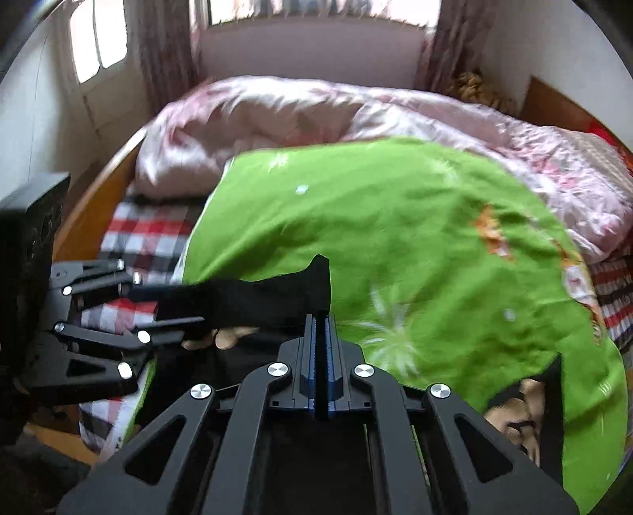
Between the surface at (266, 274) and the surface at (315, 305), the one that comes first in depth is the surface at (315, 305).
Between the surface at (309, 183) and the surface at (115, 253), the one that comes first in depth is the surface at (309, 183).
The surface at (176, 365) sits 132 mm from the camera.
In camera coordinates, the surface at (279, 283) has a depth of 156 mm.
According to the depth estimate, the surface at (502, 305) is 139 mm from the camera.
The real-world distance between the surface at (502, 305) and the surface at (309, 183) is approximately 198 mm.
